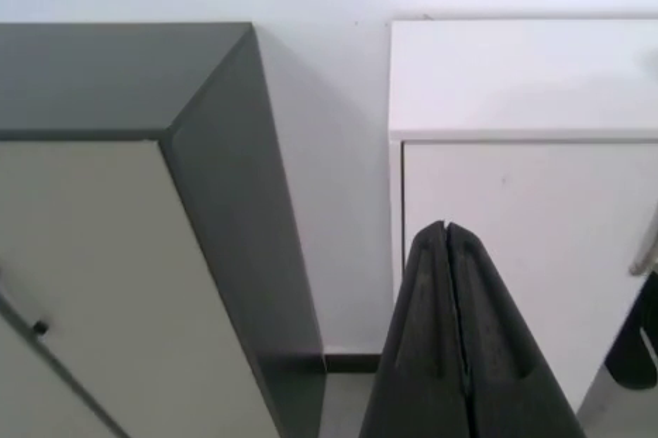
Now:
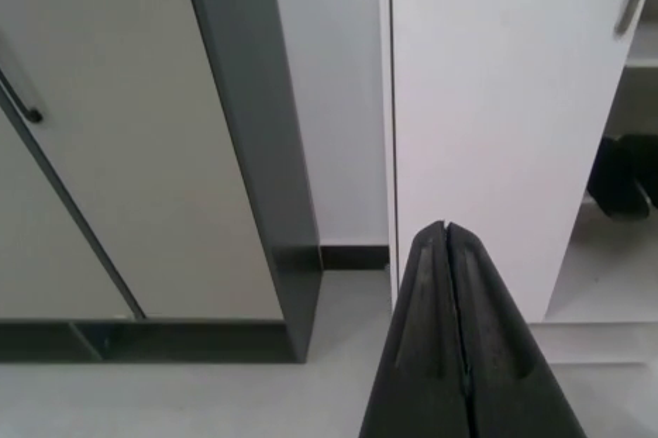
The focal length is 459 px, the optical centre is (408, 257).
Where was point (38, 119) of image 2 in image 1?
[44, 330]
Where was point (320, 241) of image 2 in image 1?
[324, 349]
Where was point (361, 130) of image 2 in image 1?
[367, 260]
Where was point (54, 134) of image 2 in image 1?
[60, 340]
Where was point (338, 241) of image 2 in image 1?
[345, 349]
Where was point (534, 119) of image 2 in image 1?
[549, 327]
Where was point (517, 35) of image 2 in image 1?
[535, 269]
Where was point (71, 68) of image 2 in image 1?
[77, 292]
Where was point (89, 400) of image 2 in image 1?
out of view
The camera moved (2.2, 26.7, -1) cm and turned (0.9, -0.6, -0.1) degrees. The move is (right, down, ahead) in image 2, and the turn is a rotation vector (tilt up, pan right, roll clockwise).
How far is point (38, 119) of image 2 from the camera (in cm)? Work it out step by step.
In image 1: (44, 330)
Lens distortion: small
Without the rotation = (44, 330) rotated by (-0.9, 0.6, 0.1) degrees = (51, 336)
Shift in y = 336 − 119 = 217 px
Pixels from centre = 336 − 257 = 79 px
Depth = (focal length × move down − pixels from centre × move ahead) / shift = (459 × 26.7 − 79 × (-1)) / 217 = (12255.3 − (-79)) / 217 = 12334.3 / 217 = 56.8 cm
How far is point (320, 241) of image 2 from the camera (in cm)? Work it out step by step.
In image 1: (324, 349)
Lens distortion: small
Without the rotation = (324, 349) rotated by (-0.9, 0.6, 0.1) degrees = (329, 356)
Shift in y = 356 − 241 = 115 px
Pixels from centre = 356 − 257 = 99 px
Depth = (focal length × move down − pixels from centre × move ahead) / shift = (459 × 26.7 − 99 × (-1)) / 115 = (12255.3 − (-99)) / 115 = 12354.3 / 115 = 107.4 cm
